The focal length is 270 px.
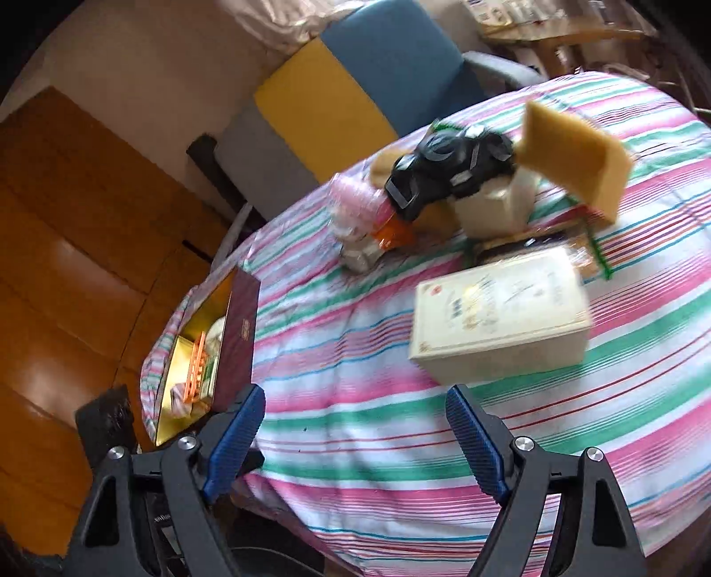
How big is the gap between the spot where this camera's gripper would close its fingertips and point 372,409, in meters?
0.074

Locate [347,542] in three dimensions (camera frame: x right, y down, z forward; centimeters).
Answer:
(-0.6, 17.1, 14.9)

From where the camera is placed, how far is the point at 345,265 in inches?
12.47

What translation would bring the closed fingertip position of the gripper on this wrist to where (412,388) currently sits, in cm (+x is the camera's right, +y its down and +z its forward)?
(3.9, 1.7, 5.3)

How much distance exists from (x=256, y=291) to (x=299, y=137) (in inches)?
30.73

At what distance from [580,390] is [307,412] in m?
0.215

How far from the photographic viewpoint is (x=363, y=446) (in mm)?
179

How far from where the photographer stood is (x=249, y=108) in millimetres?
821

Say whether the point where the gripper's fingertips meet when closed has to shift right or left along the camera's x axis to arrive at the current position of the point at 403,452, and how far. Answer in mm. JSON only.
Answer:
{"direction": "right", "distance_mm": 31}

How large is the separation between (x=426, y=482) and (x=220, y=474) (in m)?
0.125

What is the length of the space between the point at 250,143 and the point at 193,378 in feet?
3.292

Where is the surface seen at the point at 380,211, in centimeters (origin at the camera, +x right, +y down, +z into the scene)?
(2.2, -8.7, 22.5)

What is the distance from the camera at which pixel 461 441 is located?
9.3cm

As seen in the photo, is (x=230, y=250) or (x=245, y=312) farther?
(x=230, y=250)

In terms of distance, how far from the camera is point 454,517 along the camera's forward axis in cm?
11.7

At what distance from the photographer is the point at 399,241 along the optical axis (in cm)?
25.7

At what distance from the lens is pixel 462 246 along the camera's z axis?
0.720 feet

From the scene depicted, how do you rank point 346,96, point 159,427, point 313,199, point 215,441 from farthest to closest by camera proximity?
point 346,96 > point 313,199 > point 159,427 > point 215,441

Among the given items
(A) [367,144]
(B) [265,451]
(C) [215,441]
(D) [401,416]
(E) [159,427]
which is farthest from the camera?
(A) [367,144]

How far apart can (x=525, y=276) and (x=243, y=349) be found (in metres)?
0.325

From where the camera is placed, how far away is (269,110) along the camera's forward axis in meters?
0.813

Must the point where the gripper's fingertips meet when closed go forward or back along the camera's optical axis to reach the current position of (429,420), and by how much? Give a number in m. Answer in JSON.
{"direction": "forward", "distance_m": 0.032}

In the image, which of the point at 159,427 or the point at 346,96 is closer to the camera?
the point at 159,427

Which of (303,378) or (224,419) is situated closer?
(224,419)

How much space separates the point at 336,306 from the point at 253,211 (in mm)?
1129

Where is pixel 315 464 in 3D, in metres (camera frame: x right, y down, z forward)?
(-0.032, 0.125, 0.198)

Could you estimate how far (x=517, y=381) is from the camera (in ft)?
0.452
